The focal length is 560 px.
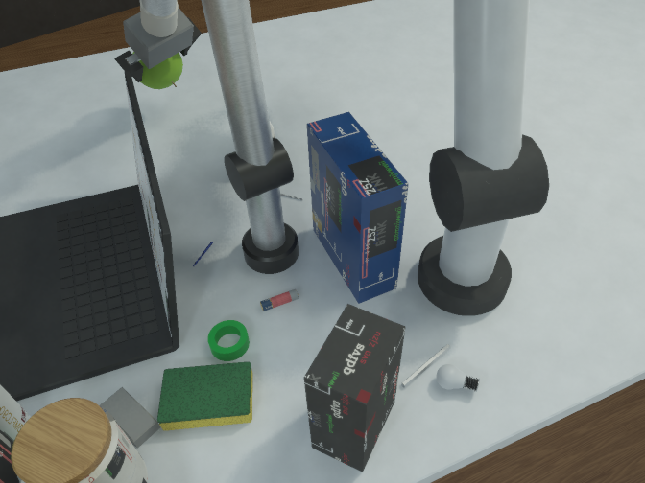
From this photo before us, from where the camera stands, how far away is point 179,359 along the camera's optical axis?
0.710 meters

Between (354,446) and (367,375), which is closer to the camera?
(367,375)

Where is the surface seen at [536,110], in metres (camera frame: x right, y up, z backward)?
(0.408, 0.250, -1.043)

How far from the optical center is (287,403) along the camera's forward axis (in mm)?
664

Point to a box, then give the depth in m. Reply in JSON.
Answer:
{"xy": [353, 385], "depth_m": 0.498}

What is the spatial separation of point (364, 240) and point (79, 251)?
0.425 meters

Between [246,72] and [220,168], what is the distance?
378 mm

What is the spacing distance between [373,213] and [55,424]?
1.234 ft

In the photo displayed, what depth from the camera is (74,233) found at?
84.4cm

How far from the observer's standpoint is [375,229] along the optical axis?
2.161 feet

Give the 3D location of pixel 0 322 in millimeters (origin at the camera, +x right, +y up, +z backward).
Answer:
(-410, -104, -743)

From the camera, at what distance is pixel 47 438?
0.513m

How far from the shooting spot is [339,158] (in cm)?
65.6

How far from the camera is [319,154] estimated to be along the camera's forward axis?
699 mm

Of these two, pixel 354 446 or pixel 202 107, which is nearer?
pixel 354 446

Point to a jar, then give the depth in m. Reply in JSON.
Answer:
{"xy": [75, 447], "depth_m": 0.507}

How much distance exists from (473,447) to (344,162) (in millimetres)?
356

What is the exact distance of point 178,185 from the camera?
927 millimetres

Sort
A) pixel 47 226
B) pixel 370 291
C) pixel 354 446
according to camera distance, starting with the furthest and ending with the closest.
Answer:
pixel 47 226 → pixel 370 291 → pixel 354 446
